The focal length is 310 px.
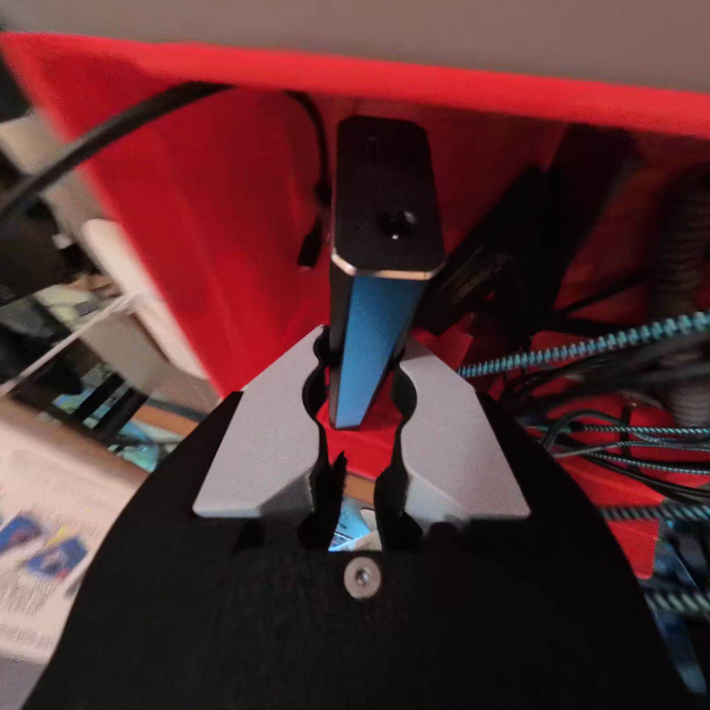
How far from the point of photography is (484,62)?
12.3 cm

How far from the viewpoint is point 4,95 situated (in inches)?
7.29

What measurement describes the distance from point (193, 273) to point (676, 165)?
20.4cm

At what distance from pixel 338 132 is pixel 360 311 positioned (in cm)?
4.5

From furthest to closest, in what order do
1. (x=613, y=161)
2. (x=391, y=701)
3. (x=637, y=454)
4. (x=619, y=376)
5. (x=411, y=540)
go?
(x=637, y=454) > (x=619, y=376) > (x=613, y=161) > (x=411, y=540) > (x=391, y=701)

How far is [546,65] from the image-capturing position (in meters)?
0.118

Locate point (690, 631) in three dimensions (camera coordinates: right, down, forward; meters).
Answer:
(1.644, 1.354, 1.484)

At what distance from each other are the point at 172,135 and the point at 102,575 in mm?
130

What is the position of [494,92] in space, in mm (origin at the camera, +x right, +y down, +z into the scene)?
(23, -44, 53)

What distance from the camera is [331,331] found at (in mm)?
98

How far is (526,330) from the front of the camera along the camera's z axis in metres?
0.178

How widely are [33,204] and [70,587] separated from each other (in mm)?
345

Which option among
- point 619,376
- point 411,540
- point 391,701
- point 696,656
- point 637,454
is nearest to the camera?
point 391,701

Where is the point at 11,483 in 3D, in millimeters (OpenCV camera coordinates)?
(-228, 86, 210)

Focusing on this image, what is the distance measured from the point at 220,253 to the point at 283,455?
116 millimetres

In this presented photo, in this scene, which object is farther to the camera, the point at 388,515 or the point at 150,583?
the point at 388,515

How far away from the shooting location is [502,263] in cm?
16.6

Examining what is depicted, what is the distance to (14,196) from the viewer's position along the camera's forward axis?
88 millimetres

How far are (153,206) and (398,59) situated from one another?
0.376ft

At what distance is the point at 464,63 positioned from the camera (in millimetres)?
125

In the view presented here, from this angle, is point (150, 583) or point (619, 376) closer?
point (150, 583)

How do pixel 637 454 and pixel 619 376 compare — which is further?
pixel 637 454

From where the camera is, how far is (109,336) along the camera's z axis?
451 millimetres
